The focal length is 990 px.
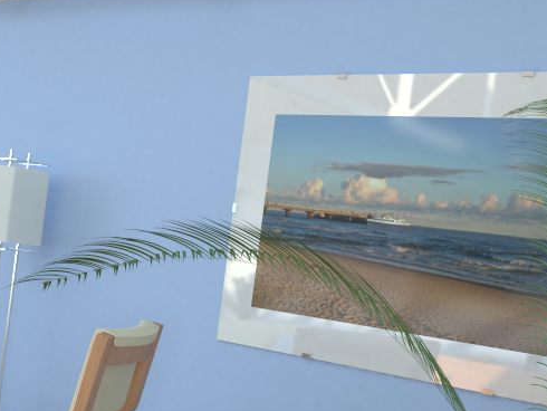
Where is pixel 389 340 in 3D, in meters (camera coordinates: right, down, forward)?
(0.36, 0.42, 3.06)

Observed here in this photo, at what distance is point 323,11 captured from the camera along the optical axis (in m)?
3.37

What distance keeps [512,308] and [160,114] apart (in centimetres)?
159

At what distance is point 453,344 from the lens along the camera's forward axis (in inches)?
116

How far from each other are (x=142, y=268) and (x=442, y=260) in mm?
1257

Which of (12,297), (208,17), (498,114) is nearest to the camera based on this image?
(498,114)

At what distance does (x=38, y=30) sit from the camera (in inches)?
168

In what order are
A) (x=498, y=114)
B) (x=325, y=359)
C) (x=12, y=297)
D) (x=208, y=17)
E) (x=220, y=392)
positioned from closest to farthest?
(x=498, y=114), (x=325, y=359), (x=220, y=392), (x=208, y=17), (x=12, y=297)

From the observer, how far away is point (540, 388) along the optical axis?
9.06 feet

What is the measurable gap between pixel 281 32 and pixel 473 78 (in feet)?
2.52

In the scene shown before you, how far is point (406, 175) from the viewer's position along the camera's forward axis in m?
3.10

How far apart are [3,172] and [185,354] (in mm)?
1061

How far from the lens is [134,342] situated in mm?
2680

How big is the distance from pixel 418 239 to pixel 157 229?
1102 millimetres

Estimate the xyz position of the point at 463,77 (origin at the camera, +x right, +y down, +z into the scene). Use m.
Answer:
(0.57, -0.38, 3.02)

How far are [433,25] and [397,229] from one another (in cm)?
64

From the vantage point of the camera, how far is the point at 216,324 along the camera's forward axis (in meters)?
3.49

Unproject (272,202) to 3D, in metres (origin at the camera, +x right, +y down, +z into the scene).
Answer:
(0.00, -0.01, 3.40)

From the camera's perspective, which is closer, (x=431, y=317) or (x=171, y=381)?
(x=431, y=317)

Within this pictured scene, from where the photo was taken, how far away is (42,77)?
4.21m

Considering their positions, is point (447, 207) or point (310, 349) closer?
point (447, 207)

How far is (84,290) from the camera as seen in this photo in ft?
12.8

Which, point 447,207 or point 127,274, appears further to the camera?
point 127,274
